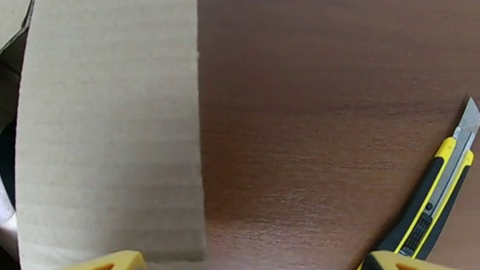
Prompt: Would pushing the yellow-and-black utility knife near <413, 238> toward the gripper mean moving it leftward in the camera's view?
1. no
2. yes
Response: 2

Prompt: When the gripper slides sideways to push the yellow-and-black utility knife near <413, 238>, which side of the gripper trails, right or left, from the camera's view?
1. right
2. left
Response: 2

